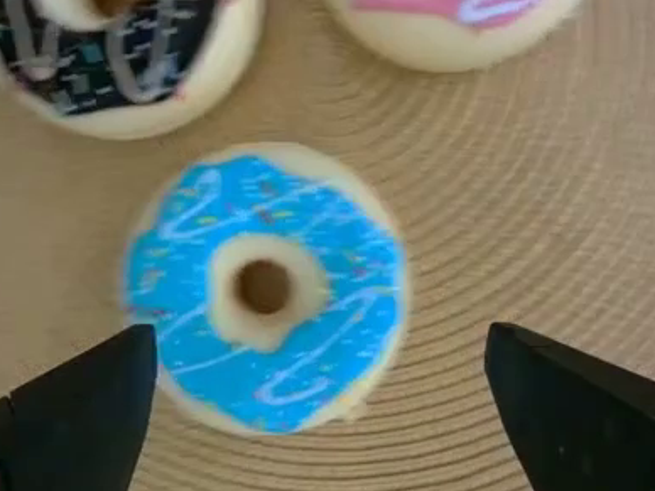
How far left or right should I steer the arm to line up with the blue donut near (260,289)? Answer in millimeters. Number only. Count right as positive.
-17

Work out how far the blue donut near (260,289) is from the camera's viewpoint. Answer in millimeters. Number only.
160

